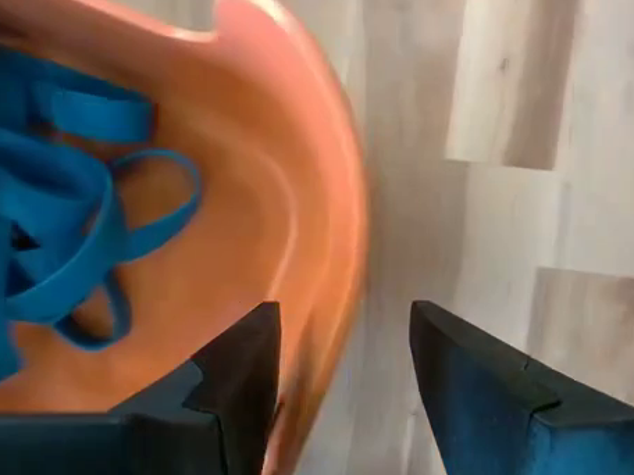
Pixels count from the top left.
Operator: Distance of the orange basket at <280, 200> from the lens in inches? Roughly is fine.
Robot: 7
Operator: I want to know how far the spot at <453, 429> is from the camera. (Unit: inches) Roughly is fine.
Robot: 3
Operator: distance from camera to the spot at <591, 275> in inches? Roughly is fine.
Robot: 7
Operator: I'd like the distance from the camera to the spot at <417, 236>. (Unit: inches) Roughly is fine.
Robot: 7
